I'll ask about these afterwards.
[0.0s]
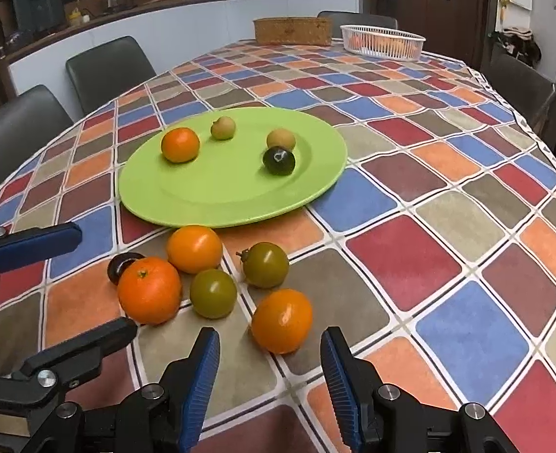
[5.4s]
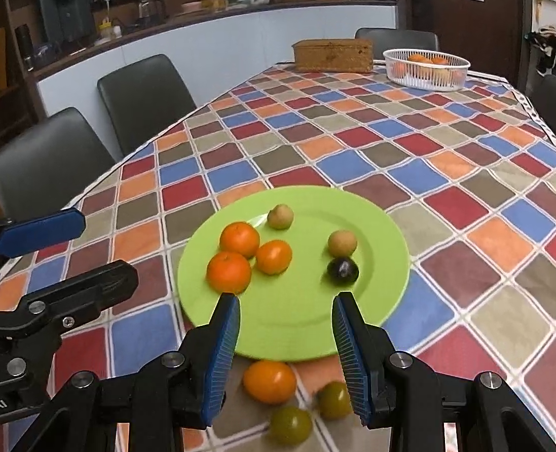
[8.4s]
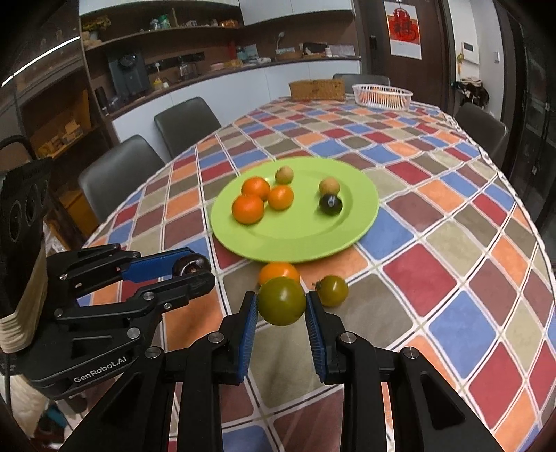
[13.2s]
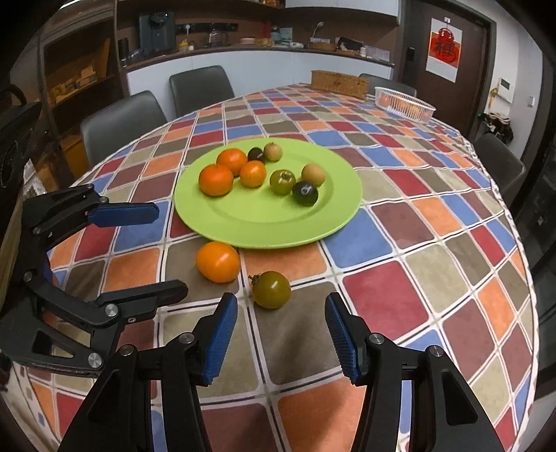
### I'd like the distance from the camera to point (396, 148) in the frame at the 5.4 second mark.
46.5 centimeters

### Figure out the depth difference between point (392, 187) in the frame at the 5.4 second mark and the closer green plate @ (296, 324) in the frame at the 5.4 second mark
14.0 centimeters

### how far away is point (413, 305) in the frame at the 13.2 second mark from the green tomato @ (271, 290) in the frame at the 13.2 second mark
12.7 centimeters

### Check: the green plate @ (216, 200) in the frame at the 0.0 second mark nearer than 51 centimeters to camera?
Yes

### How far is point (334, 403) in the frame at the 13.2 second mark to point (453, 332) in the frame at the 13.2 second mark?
12.7 centimeters

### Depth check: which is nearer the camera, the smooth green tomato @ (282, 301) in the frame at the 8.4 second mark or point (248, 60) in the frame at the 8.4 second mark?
The smooth green tomato @ (282, 301) in the frame at the 8.4 second mark

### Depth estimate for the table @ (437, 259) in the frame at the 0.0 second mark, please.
19.8 centimeters

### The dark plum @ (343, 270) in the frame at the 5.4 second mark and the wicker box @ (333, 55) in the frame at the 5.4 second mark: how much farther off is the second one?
60.3 centimeters

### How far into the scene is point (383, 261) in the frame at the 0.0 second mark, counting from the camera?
19.9 centimeters

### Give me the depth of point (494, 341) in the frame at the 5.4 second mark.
20.7 centimeters

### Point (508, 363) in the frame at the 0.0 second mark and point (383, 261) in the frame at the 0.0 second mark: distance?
11.4 centimeters

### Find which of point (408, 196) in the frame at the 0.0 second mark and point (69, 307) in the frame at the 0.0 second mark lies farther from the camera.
Point (408, 196) in the frame at the 0.0 second mark

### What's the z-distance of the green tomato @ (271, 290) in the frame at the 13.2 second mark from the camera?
14.5 centimeters

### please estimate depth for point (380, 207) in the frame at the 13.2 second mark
24.2 centimeters

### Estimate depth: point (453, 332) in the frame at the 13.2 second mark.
13.6 centimeters

